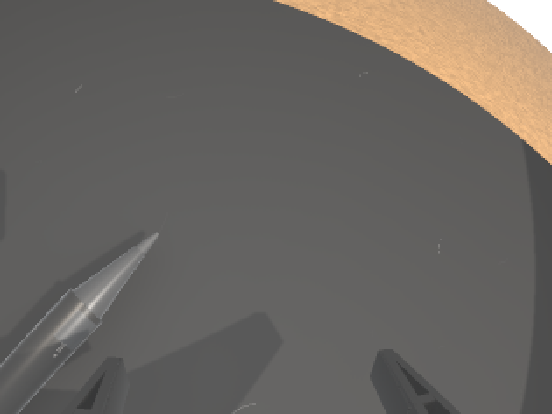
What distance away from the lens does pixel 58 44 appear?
0.645 feet

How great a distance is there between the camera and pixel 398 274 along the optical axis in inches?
6.68

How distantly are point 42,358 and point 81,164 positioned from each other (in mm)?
101

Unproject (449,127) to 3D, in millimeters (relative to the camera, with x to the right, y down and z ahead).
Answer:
(138, -66, 244)

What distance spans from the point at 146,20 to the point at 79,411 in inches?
10.22

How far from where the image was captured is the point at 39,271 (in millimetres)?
126

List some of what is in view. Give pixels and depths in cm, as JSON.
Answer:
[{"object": "marker", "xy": [49, 346], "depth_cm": 9.8}]

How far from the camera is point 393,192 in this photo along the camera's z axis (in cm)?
19.5

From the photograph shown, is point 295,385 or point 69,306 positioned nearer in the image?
point 69,306

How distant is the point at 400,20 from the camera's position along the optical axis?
183.8 centimetres

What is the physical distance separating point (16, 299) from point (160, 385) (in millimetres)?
77

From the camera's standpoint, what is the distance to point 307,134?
19.9cm

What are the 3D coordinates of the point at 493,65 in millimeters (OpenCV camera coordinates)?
(1566, -1043, 1979)

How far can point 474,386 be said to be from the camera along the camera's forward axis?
151 mm

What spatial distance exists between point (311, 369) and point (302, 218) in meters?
0.073

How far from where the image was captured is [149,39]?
0.700 feet
